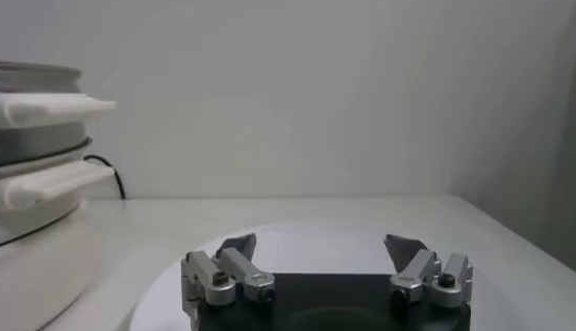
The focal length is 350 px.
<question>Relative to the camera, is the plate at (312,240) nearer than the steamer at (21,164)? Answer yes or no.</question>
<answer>no</answer>
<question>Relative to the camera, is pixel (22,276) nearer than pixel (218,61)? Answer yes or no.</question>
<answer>yes</answer>
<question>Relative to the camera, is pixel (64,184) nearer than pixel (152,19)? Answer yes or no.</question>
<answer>yes</answer>
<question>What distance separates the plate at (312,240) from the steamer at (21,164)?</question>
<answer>It comes to 28.7 cm.</answer>
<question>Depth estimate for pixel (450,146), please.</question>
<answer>Roughly 61.5 cm from the viewpoint.</answer>
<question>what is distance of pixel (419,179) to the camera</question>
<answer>That's 62.8 cm.</answer>
